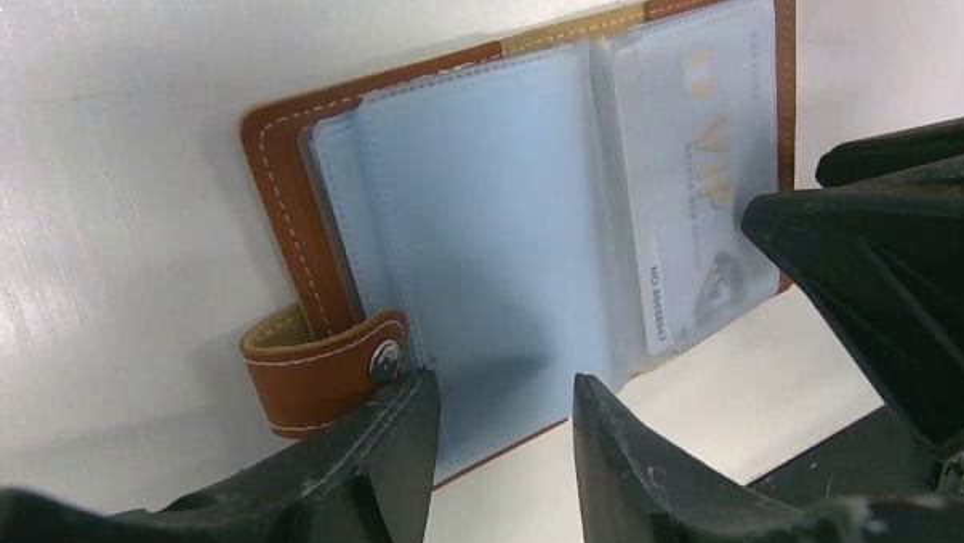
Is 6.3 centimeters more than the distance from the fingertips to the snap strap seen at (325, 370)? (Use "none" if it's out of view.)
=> Yes
